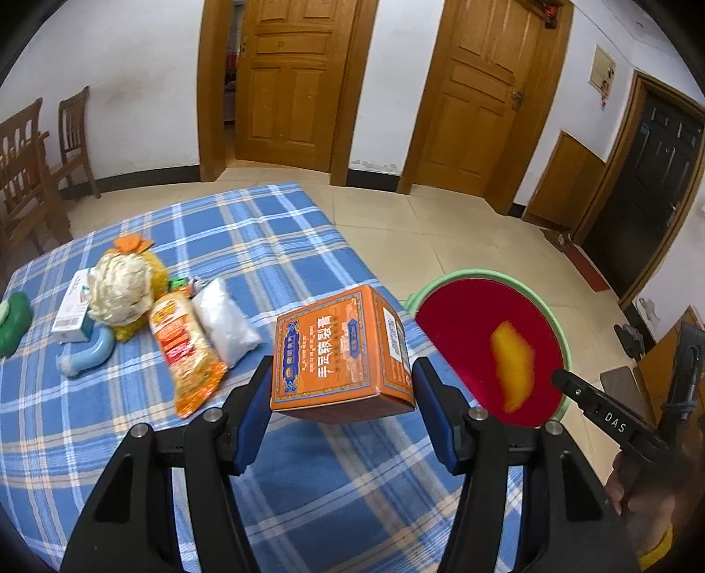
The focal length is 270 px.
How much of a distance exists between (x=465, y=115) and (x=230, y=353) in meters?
2.10

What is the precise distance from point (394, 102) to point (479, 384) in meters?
1.53

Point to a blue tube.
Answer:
(92, 353)

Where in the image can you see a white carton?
[70,308]

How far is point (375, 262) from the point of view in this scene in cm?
119.9

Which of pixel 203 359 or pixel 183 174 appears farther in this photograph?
pixel 183 174

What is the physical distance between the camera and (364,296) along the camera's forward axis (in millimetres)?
106

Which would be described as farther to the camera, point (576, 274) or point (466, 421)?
point (576, 274)

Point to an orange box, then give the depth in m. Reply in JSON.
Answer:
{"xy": [339, 348], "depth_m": 0.099}

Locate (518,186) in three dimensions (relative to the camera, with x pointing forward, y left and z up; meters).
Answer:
(1.720, -1.333, 0.827)

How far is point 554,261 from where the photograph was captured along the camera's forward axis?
1585 millimetres

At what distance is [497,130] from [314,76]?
140.6 centimetres

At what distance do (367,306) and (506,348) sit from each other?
0.39m

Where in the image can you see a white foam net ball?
(116, 286)

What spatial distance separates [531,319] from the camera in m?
0.34

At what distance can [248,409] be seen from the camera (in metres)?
0.08

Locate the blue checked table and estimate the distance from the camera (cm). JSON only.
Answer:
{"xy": [308, 493], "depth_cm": 13.3}

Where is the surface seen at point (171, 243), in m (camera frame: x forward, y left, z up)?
(0.273, 0.214, 0.058)

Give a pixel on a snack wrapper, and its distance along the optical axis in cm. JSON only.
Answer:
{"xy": [184, 353], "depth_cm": 16.4}

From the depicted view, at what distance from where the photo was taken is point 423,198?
1776 millimetres

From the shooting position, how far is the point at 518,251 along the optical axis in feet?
5.08

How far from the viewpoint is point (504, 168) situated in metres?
1.76

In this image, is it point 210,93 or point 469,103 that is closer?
point 210,93
